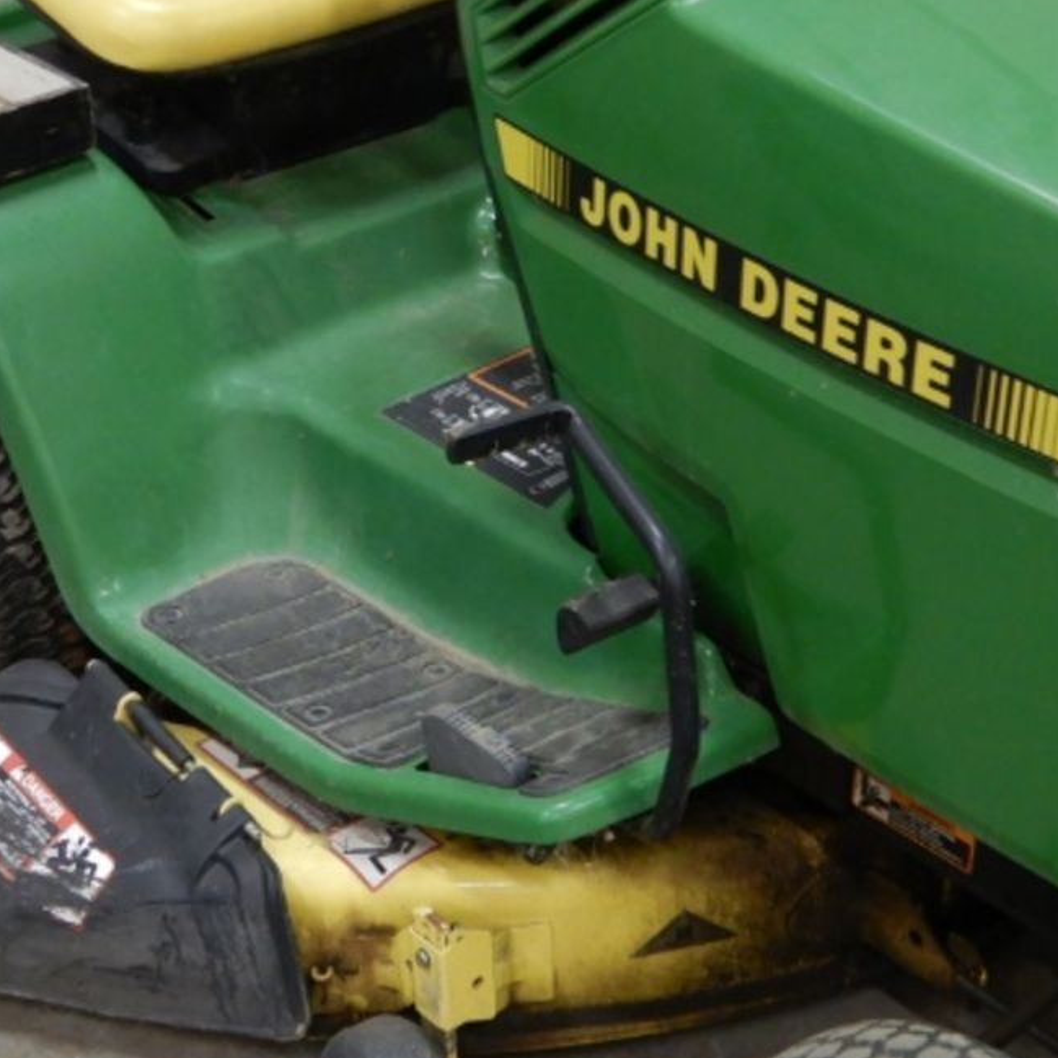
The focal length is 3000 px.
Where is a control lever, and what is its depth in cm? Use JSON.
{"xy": [620, 590], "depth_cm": 184.0}
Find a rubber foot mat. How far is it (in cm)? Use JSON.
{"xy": [385, 678], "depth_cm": 204.7}
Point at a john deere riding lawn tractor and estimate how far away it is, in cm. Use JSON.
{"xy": [780, 522], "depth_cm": 181.2}
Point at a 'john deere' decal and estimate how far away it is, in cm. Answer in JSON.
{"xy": [1039, 413], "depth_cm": 161.7}
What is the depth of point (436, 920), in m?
1.967
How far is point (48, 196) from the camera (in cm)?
215.1
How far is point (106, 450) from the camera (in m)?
2.129
